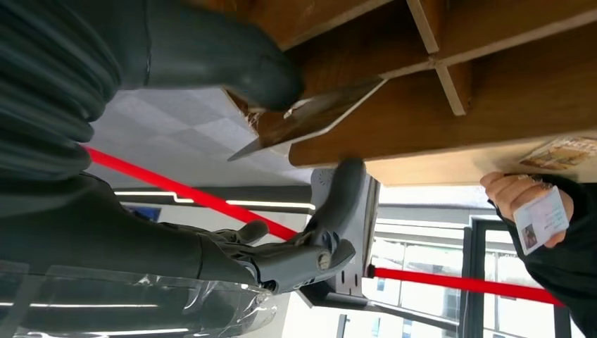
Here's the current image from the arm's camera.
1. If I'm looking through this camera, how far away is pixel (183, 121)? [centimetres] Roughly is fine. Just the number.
258
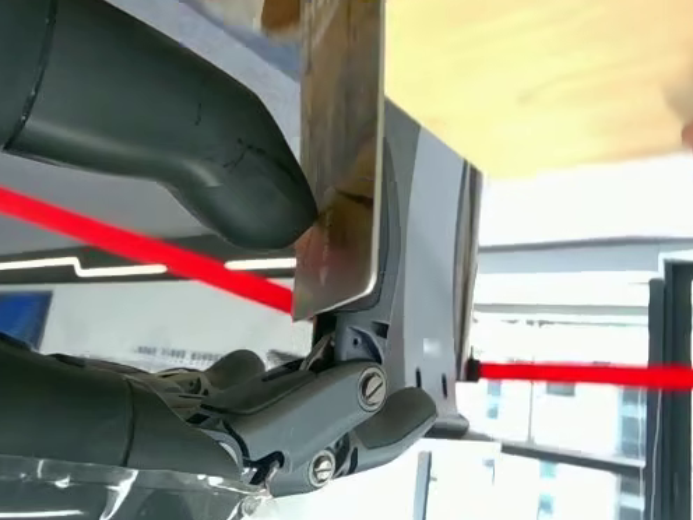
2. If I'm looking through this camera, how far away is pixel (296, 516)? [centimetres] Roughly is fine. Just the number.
316
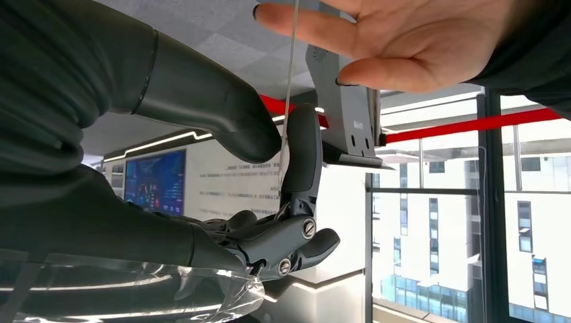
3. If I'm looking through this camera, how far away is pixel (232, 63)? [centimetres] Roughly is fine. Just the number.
272
